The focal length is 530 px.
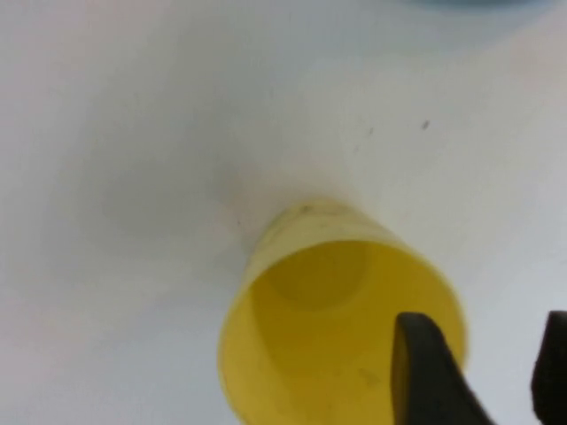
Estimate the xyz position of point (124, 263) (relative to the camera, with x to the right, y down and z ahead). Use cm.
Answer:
(-7.8, 2.2, 26.8)

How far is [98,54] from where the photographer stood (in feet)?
0.78

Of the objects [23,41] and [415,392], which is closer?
[415,392]

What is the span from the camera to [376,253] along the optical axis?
0.841 feet

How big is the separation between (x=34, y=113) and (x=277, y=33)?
11.6 cm

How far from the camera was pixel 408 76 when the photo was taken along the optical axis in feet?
0.77

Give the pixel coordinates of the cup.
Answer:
(302, 354)

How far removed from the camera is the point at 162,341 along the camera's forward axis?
0.28 m

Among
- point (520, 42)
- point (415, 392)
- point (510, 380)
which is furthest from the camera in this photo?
point (510, 380)

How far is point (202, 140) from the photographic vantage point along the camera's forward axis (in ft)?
0.81

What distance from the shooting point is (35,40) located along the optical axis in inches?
9.25

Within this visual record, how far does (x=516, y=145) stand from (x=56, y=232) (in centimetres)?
22.0

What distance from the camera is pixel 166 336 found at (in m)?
0.28

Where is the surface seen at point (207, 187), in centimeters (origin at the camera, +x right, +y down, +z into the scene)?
(-3.5, -1.5, 25.5)

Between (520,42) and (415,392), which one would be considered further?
(520,42)

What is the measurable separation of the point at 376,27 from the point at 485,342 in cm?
16.4

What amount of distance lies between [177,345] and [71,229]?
8.0 cm

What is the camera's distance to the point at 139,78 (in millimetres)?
240
